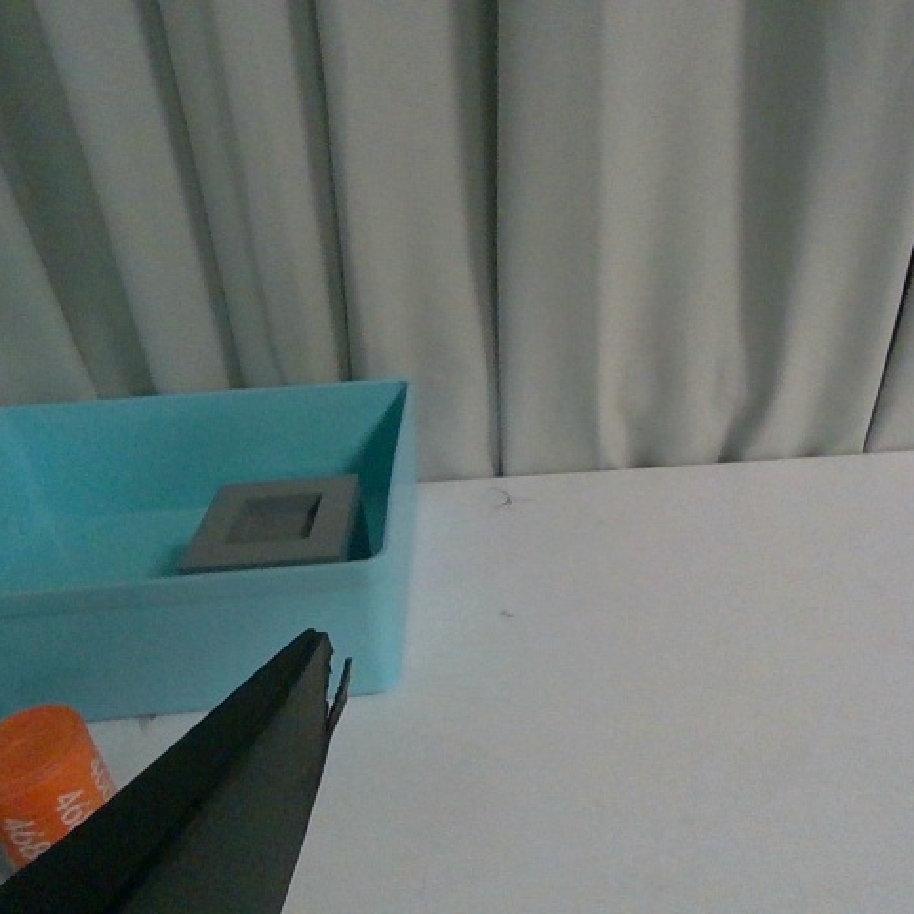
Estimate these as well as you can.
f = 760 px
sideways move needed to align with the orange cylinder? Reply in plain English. It's 0.214m to the left.
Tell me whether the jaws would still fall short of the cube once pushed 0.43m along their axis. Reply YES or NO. NO
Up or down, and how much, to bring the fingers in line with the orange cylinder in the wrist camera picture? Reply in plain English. Approximately 0.189m down.
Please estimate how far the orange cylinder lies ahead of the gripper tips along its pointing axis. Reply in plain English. Estimated 0.121m.
